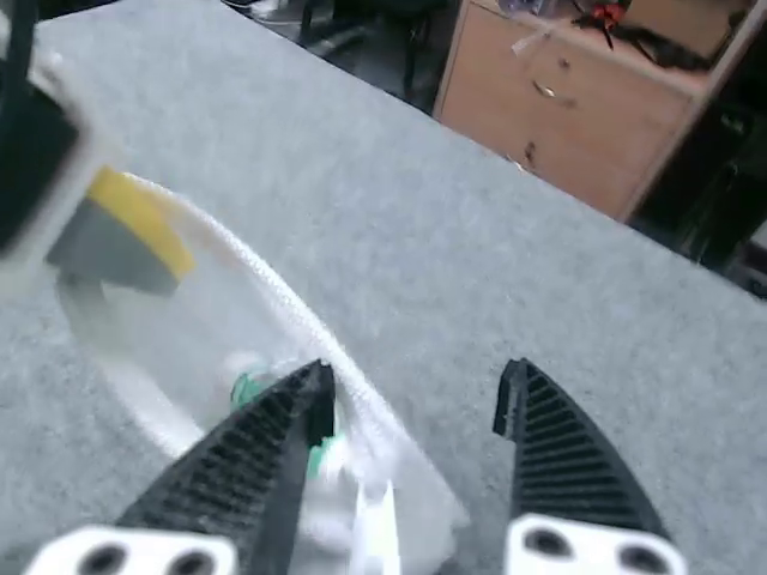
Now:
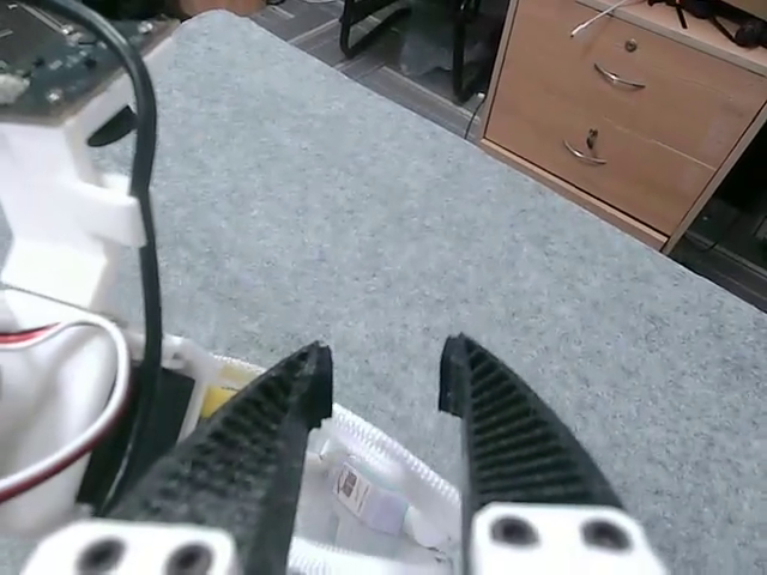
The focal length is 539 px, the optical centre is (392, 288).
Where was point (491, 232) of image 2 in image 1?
[438, 182]
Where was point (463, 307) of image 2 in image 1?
[411, 239]
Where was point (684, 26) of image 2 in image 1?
[611, 48]
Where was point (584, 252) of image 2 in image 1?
[522, 202]
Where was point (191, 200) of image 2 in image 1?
[146, 136]
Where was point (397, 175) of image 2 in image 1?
[350, 130]
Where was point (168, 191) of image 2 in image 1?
[123, 127]
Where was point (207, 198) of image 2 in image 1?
[163, 136]
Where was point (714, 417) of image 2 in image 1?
[636, 335]
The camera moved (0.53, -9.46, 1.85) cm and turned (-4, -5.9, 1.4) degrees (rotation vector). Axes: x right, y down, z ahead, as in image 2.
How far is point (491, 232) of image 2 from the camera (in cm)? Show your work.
Same point in image 1: (438, 182)
Lens distortion: small
Corrected for the turn = (438, 182) rotated by (4, 5.9, -1.4) degrees = (493, 139)
Parallax in y = 139 - 232 = -93 px
Pixels from centre = 139 - 288 = -149 px
Depth = (focal length · move down - pixels from centre · move ahead) / parallax = (539 · (-9.46) - (-149) · 1.85) / (-93) = (-5098.94 - (-275.65)) / (-93) = -4823.29 / (-93) = 51.9 cm
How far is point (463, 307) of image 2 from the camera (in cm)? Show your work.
Same point in image 1: (411, 239)
Lens distortion: small
Corrected for the turn = (411, 239) rotated by (4, 5.9, -1.4) degrees = (466, 199)
Parallax in y = 199 - 307 = -108 px
Pixels from centre = 199 - 288 = -89 px
Depth = (focal length · move down - pixels from centre · move ahead) / parallax = (539 · (-9.46) - (-89) · 1.85) / (-108) = (-5098.94 - (-164.65)) / (-108) = -4934.29 / (-108) = 45.7 cm
